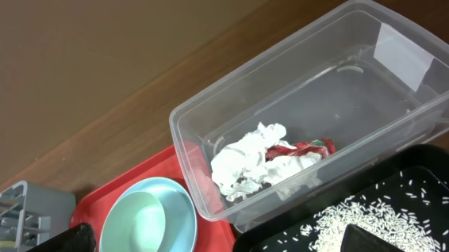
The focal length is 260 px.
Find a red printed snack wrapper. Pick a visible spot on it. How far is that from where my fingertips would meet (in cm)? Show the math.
Where the fingertips would meet: at (217, 236), depth ≈ 9.5 cm
Red printed snack wrapper: at (321, 147), depth ≈ 34.5 cm
Forward = object depth - fingertip depth = 34.5 - 9.5 = 25.0 cm
Right of the fingertips ≈ 13.9 cm
Down from the fingertips ≈ -2.8 cm
Distance = √(forward² + right² + down²) = √(25.0² + 13.9² + (-2.8)²) = 28.7 cm
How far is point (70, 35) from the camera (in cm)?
48.6
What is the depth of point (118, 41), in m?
0.529
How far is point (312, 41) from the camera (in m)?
0.369
